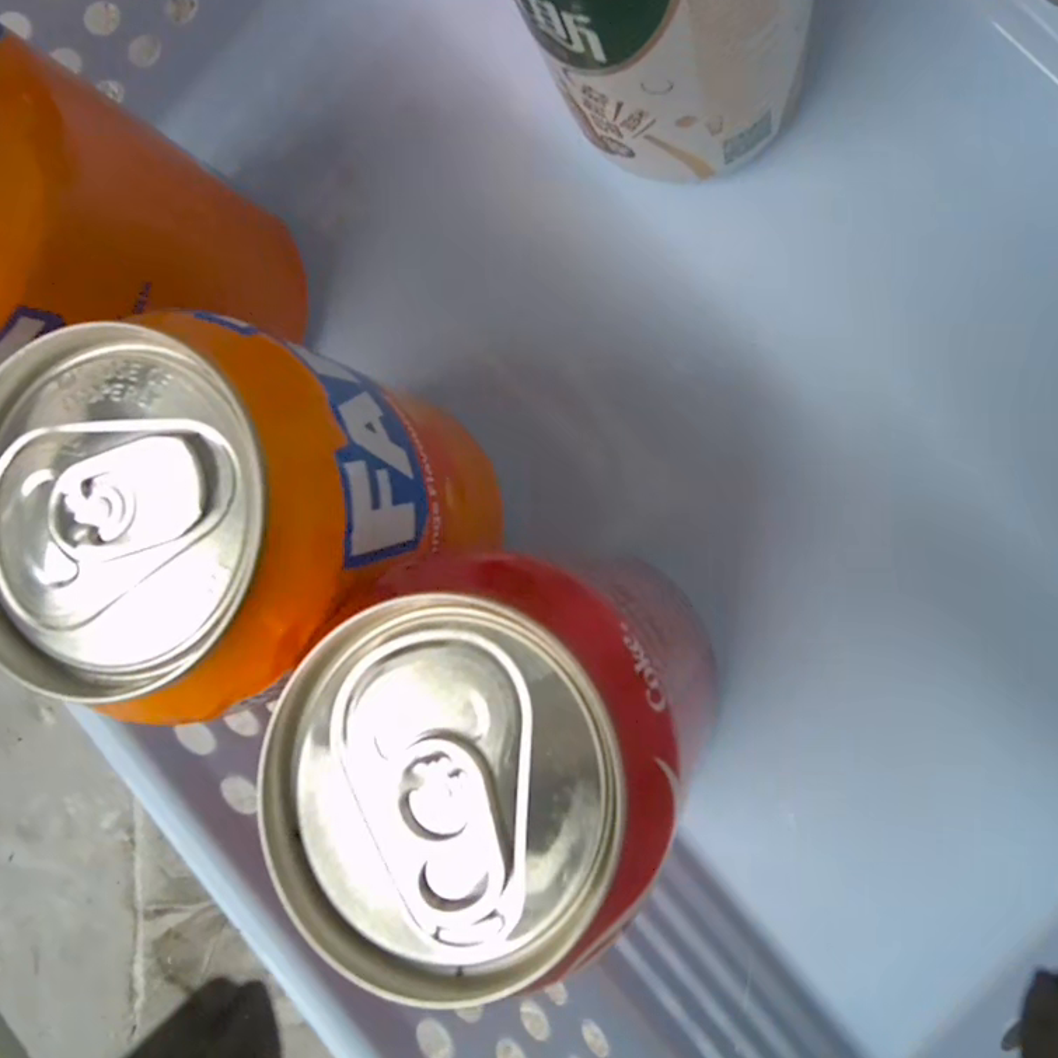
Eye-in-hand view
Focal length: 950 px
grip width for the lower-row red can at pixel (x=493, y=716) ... 6.2 centimetres
